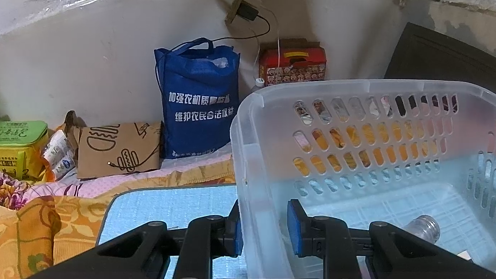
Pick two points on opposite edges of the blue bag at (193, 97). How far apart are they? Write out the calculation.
Physical size ≈ 24.4 cm
Edges: (161, 100), (238, 93)
Apparent size = √((238 − 161)² + (100 − 93)²) = 77 px
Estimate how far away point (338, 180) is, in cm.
23.8
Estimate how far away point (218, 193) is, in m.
0.29
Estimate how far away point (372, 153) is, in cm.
23.0
